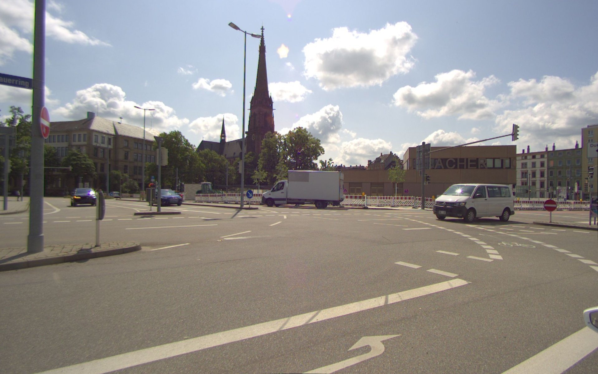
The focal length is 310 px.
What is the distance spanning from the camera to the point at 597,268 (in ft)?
20.1

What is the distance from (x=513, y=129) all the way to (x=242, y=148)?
775 inches

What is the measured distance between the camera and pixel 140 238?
26.0ft

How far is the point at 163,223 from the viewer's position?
1095 cm

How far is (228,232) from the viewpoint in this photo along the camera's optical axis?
9.31 m

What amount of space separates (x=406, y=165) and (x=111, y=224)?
3848cm

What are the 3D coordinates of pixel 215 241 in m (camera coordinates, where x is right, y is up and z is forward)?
(-2.25, -1.31, 7.97)

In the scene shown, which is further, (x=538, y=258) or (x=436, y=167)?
(x=436, y=167)

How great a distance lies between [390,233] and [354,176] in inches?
1339

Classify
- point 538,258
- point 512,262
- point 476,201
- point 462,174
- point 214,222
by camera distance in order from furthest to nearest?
point 462,174, point 476,201, point 214,222, point 538,258, point 512,262

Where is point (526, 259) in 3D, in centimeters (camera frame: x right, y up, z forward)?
(501, -149, 681)

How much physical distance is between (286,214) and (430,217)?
7.51 meters

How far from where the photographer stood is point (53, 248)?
241 inches

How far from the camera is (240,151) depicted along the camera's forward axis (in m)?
22.0

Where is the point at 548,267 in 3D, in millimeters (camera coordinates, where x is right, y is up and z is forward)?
(4931, -1496, 6103)

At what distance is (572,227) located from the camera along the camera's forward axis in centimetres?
1282

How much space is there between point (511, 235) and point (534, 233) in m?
1.50

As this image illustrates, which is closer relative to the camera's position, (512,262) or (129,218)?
(512,262)

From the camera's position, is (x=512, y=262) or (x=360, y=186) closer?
(x=512, y=262)

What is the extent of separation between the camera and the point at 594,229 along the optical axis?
1238 cm

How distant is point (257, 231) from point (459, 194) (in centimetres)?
1169

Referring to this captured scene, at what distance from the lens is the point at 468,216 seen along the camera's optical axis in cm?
1786

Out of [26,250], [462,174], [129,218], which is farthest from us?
[462,174]
